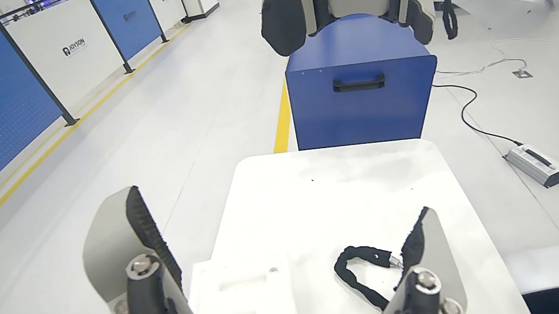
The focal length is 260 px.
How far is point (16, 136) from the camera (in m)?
2.240
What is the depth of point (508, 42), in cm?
241.5
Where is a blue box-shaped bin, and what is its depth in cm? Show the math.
Position in the image: (360, 80)
Edges: (287, 86), (435, 71)
Apparent size = √((435 - 287)² + (86 - 71)²) = 149 px
Actual size ≈ 40.2 cm
Depth = focal length × actual size / apparent size = 260 × 40.2 / 149 = 70.1 cm
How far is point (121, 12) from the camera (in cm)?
362.2
